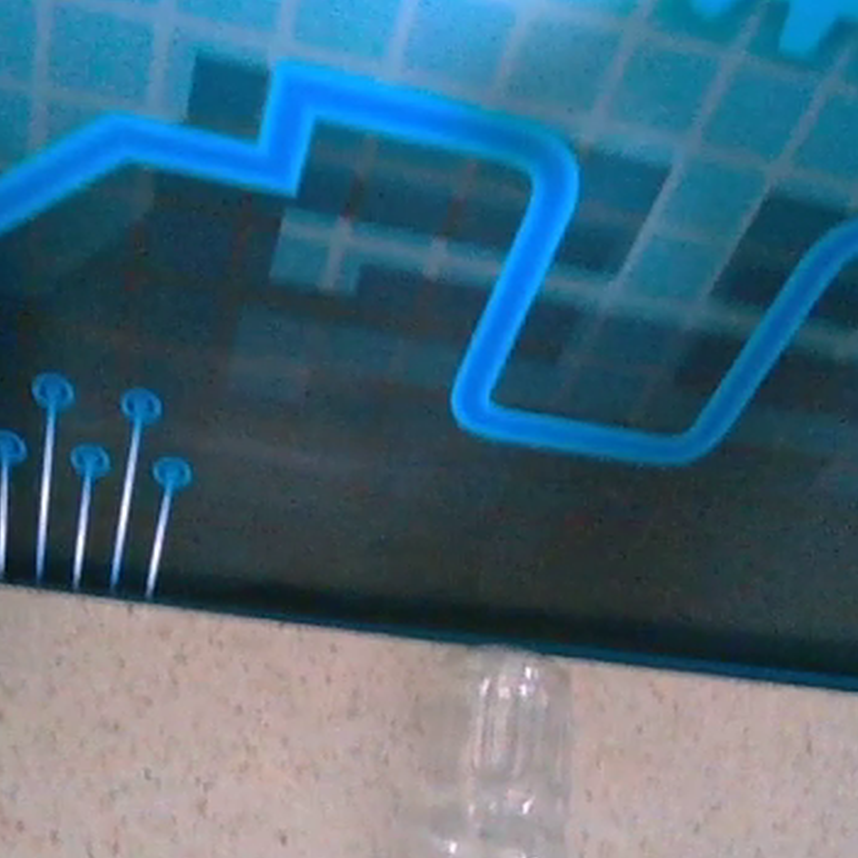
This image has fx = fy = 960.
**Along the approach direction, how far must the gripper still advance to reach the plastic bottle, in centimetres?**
18.3 cm

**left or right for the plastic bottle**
Right

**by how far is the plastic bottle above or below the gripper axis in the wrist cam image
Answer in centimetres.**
Down 28.5 cm

